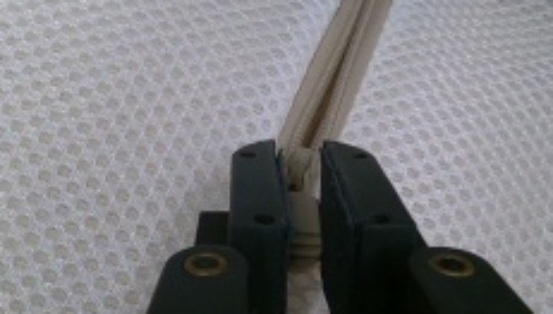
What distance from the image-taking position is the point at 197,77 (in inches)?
5.21

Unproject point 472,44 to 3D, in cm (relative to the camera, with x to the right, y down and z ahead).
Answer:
(5.5, -3.2, 15.0)

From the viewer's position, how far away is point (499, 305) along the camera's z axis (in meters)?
0.064

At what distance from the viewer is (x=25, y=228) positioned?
11.1 cm

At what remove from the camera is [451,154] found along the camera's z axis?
0.135 metres

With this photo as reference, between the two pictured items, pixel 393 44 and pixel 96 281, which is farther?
pixel 393 44

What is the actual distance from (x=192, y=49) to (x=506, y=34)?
90 mm

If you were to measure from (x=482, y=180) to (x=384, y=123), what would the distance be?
0.029 m

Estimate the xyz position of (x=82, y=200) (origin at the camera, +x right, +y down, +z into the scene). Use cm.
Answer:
(-4.4, 1.0, 11.6)

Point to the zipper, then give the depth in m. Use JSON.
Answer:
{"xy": [343, 68], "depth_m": 0.142}

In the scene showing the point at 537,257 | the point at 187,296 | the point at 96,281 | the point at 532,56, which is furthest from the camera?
the point at 532,56

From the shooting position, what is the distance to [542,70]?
5.92 inches

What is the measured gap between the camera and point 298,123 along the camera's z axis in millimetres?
133

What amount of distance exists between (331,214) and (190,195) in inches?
1.65

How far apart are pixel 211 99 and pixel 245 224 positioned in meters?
0.061

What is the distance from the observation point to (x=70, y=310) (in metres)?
0.108

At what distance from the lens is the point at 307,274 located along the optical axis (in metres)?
0.106

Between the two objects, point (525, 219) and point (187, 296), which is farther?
point (525, 219)
